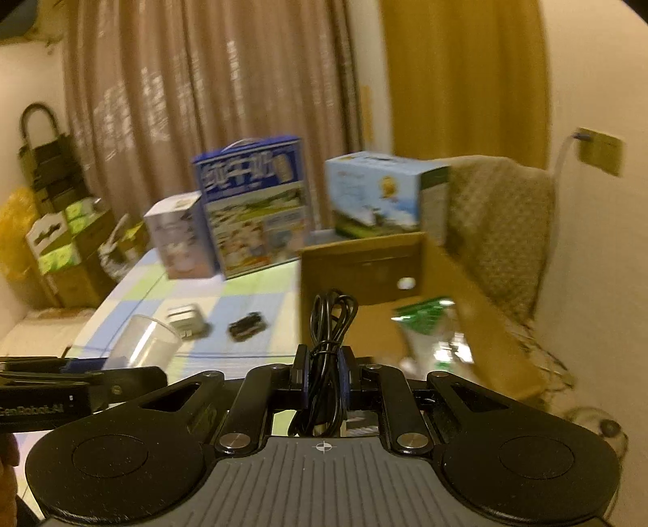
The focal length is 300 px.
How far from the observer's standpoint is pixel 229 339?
0.502 m

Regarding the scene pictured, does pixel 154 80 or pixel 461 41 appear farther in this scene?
pixel 154 80

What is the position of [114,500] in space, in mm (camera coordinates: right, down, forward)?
(-36, 38, 32)

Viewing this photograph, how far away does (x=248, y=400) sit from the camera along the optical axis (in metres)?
0.074

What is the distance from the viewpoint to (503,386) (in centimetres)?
27.6

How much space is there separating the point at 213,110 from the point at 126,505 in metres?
1.708

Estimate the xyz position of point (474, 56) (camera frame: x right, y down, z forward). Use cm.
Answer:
(38.8, -57.3, 54.8)

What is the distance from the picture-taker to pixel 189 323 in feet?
1.607

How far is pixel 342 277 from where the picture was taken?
19.74 inches

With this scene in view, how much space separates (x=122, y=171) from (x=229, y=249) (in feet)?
4.859

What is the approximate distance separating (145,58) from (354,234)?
161.0 centimetres

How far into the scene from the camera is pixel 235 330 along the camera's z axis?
1.621 ft

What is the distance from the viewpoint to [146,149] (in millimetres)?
1454

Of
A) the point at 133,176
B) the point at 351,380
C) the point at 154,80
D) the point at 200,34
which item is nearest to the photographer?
the point at 351,380

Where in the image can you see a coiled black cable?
(330,345)

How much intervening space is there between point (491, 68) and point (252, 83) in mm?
1184

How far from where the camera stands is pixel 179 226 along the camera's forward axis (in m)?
0.609

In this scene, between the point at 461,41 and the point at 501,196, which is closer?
the point at 461,41
